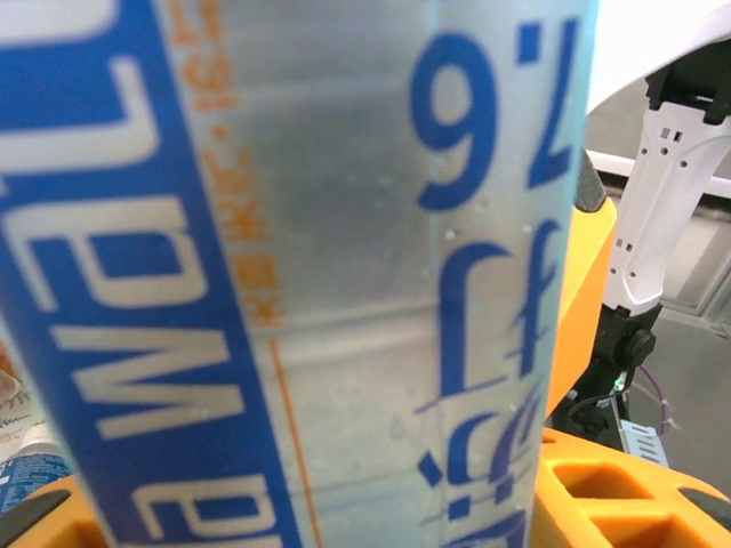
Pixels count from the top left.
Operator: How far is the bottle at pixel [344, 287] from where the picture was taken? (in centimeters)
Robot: Roughly 4.4 centimeters
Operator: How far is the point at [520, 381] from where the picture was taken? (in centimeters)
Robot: Roughly 5.2 centimeters
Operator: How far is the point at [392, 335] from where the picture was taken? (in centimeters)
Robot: Roughly 4.6 centimeters
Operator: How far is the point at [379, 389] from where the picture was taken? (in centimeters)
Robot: Roughly 4.8 centimeters
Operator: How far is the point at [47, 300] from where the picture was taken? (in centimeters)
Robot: Roughly 4.1 centimeters
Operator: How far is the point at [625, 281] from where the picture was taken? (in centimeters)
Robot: Roughly 43.3 centimeters
